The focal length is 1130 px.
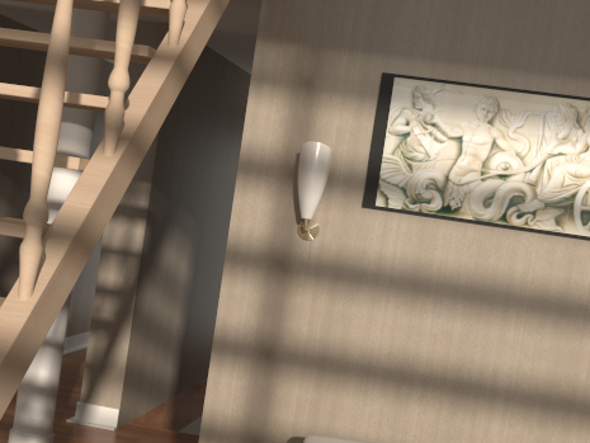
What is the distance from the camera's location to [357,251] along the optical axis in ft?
13.4

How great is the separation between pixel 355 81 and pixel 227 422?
1341 millimetres

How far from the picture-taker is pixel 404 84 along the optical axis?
4061 millimetres

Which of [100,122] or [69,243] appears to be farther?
[100,122]

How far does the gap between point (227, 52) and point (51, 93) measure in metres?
5.25

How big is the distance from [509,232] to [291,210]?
789mm

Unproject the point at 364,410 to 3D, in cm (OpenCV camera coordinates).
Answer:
(25, 69, 409)

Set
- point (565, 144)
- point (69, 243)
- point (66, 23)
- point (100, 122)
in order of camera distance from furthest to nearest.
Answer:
point (100, 122), point (565, 144), point (69, 243), point (66, 23)

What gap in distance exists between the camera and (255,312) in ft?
13.6

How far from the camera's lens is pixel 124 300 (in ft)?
21.6

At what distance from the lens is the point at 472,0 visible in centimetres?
404

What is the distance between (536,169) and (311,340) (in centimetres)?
101

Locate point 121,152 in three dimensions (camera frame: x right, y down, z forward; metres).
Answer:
(-0.44, -0.17, 2.83)

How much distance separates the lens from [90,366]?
6625mm

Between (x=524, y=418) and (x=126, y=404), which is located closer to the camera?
(x=524, y=418)

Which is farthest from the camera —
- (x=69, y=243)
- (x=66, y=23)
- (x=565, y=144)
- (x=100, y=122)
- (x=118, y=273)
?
(x=100, y=122)

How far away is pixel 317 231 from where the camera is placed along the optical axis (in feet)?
13.5

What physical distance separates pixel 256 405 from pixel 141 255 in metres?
2.58

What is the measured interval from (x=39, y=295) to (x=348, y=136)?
1900mm

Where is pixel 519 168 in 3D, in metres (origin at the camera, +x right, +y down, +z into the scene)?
(0.79, -0.19, 3.99)

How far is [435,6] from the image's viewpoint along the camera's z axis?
4058 millimetres

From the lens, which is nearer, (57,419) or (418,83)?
(418,83)

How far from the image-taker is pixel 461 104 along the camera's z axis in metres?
4.03
